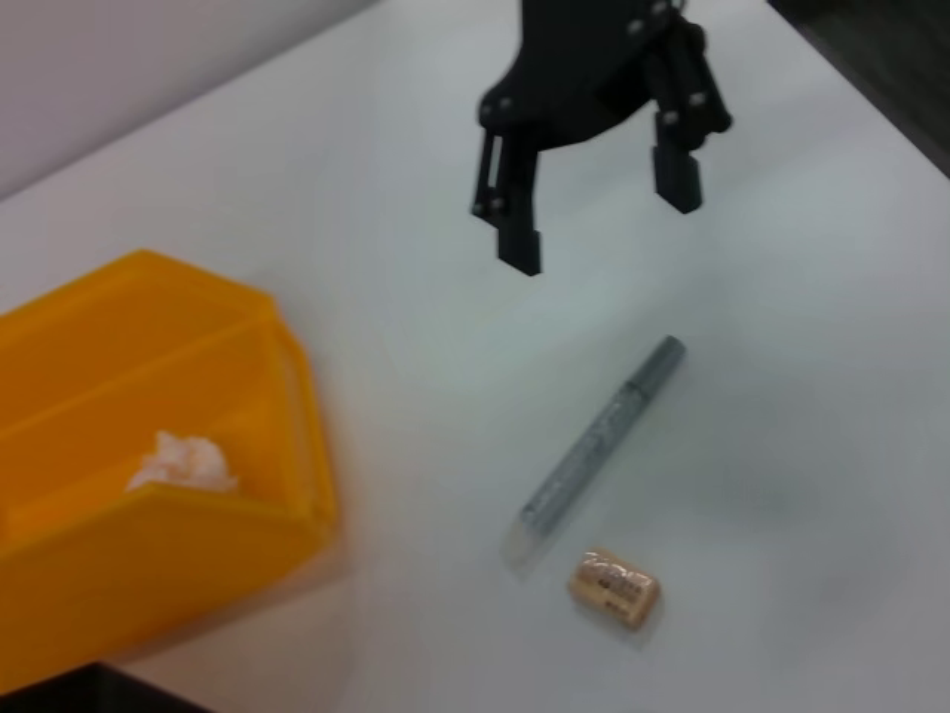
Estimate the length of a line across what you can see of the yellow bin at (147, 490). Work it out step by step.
Real size ≈ 18.7 cm
Endpoints: (169, 257), (169, 633)
Apparent size = 633 - 257 = 376 px
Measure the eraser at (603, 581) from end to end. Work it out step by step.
Real size ≈ 3.5 cm
Endpoints: (576, 567), (651, 608)
Apparent size = √((651 - 576)² + (608 - 567)²) = 85 px
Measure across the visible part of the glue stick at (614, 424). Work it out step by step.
Real size ≈ 13.0 cm
Endpoints: (506, 558), (680, 343)
Apparent size = √((680 - 506)² + (558 - 343)²) = 277 px
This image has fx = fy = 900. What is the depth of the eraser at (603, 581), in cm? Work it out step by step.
Distance from the camera = focal length · real size / apparent size = 900 · 3.5 / 85 = 37.1 cm
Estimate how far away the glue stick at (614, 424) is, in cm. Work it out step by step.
Distance from the camera = focal length · real size / apparent size = 900 · 13.0 / 277 = 42.2 cm
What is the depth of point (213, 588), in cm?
43.1
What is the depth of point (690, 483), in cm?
40.3
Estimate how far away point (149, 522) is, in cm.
36.5
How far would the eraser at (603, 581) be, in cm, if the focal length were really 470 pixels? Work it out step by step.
Distance from the camera = focal length · real size / apparent size = 470 · 3.5 / 85 = 19.4 cm
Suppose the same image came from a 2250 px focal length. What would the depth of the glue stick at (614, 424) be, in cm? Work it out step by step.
Distance from the camera = focal length · real size / apparent size = 2250 · 13.0 / 277 = 105.6 cm
